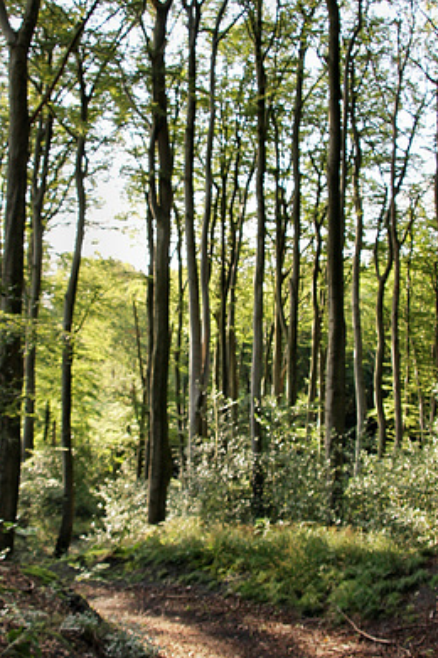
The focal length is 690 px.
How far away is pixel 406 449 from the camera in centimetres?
1051

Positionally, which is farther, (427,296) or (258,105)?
(427,296)

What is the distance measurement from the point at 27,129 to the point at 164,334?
5.11 meters

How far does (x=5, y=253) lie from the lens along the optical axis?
893cm

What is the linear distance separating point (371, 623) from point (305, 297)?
2051 cm

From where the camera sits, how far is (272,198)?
2157 cm

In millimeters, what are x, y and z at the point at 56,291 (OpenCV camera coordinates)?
(-5603, -1306, 23847)

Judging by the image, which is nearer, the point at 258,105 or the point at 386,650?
the point at 386,650

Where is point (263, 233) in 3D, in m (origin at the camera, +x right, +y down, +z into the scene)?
(0.93, -1.98, 14.47)

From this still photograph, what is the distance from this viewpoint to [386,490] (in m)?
9.41

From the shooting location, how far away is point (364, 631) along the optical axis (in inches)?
271

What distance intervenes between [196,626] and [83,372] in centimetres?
1747

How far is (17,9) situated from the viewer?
46.9 feet

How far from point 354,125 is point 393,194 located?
276 centimetres

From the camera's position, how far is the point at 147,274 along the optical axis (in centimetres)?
2011

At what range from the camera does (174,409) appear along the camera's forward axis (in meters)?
26.4

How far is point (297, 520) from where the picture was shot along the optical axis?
1093cm

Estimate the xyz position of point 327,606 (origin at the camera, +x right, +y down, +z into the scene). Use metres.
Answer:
(1.21, 3.09, 7.73)

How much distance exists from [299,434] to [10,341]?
6.75 meters

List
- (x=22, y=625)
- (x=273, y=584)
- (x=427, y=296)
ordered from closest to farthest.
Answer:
(x=22, y=625) < (x=273, y=584) < (x=427, y=296)

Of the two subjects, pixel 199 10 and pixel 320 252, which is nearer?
pixel 199 10

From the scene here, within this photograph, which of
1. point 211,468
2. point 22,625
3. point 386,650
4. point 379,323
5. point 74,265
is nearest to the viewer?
point 22,625

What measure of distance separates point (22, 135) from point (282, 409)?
6138 millimetres
